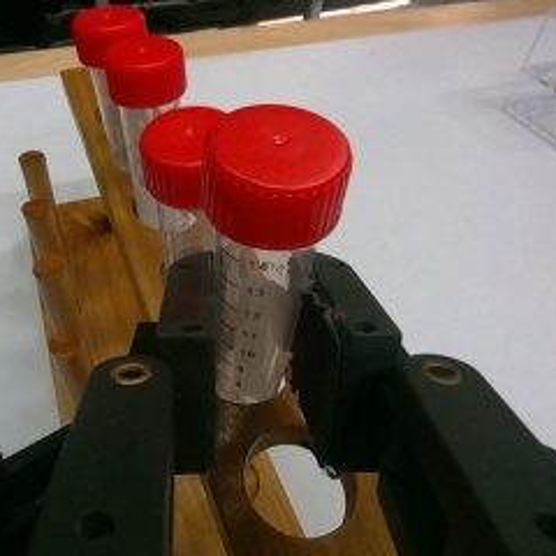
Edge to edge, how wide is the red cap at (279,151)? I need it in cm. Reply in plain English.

Somewhere near 2.0 centimeters.

